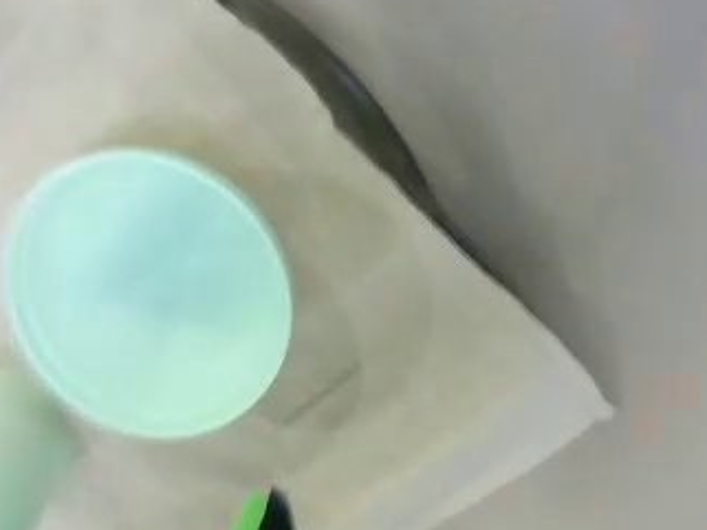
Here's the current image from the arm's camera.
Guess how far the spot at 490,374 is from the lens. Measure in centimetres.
32.7 centimetres.
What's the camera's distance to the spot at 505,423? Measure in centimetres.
36.1 centimetres.
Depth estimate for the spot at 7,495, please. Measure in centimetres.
30.3 centimetres.
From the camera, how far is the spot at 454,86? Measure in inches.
12.1 inches.
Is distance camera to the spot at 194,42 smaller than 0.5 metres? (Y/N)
Y.
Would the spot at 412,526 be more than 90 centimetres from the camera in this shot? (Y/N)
N.
